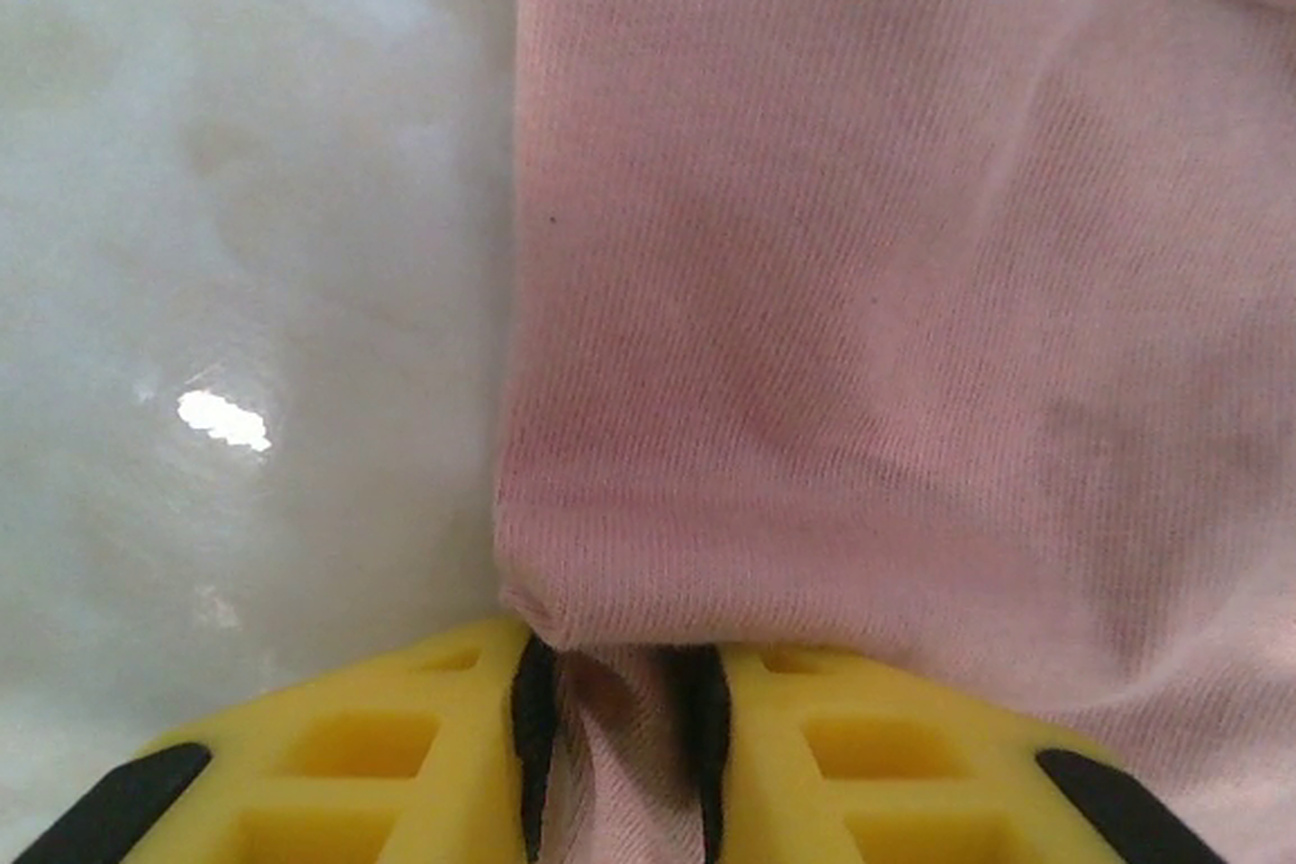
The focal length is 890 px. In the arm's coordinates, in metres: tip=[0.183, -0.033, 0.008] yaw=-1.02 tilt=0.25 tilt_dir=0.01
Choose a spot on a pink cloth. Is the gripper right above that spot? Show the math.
Pink cloth: pixel (931, 351)
Spot straight below the gripper: (621, 657)
Error right in the picture ≈ 0.036 m
Error up in the picture ≈ 0.030 m
Picture right, in the arm's axes = (cos(yaw), sin(yaw)) = (cos(-1.02), sin(-1.02)) = (0.523, -0.852)
Picture up, in the arm's axes = (-sin(yaw), cos(yaw)) = (0.852, 0.523)
Move = error right * picture right + error up * picture up = 0.036 * (0.523, -0.852) + 0.030 * (0.852, 0.523) = (0.044, -0.015) m
New position = tip + move = (0.183, -0.033) + (0.044, -0.015) = (0.227, -0.048) m
Distance to move = sqrt(0.044^2 + (-0.015)^2) = 0.046 m
Lined up (within 0.02 m)? 0.046 >= 0.02, so no
